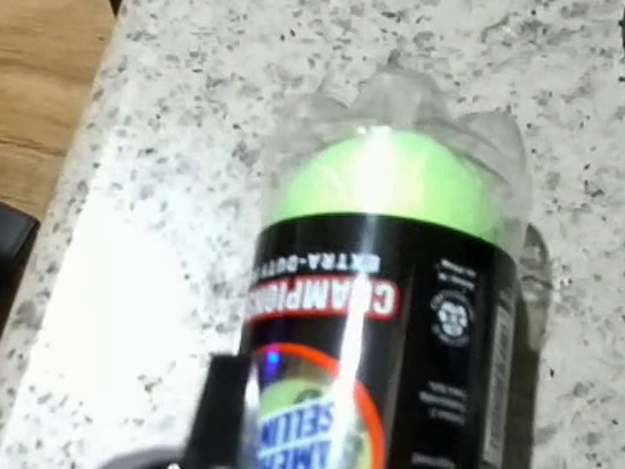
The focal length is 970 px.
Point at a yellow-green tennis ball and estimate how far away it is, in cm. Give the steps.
Pixel: (385, 172)
Edge pixels: (297, 172), (491, 190)
Span in the image = √((491 − 297)² + (190 − 172)²) = 195 px
True span ≈ 5.0 cm
Distance from the camera = focal length × true span / span in the image = 970 × 5.0 / 195 = 24.9 cm
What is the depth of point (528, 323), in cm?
31.0
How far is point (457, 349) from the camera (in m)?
0.228
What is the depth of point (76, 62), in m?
1.317
